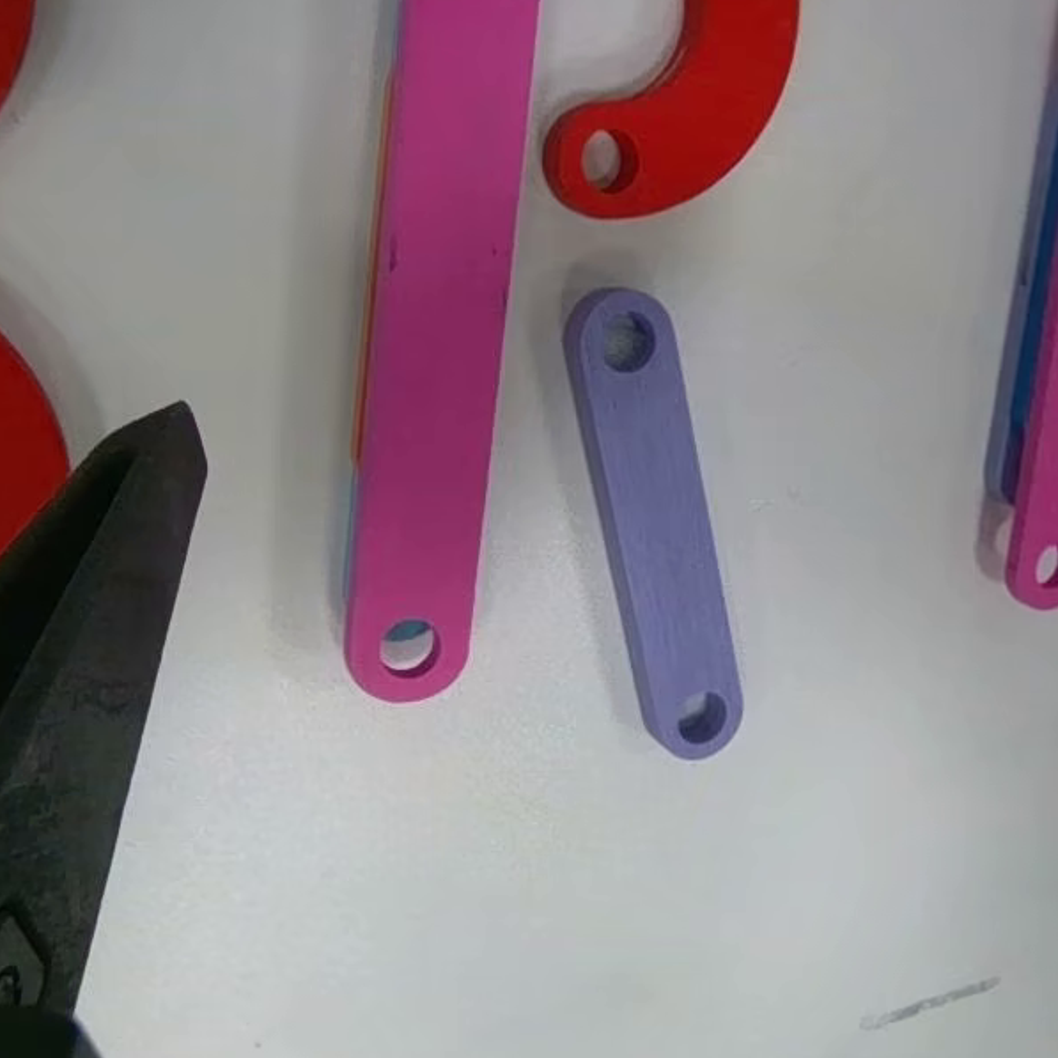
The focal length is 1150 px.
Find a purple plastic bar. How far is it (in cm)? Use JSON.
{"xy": [626, 376], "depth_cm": 18.9}
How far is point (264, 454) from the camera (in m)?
0.17
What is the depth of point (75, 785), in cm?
8.6
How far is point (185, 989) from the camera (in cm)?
18.7
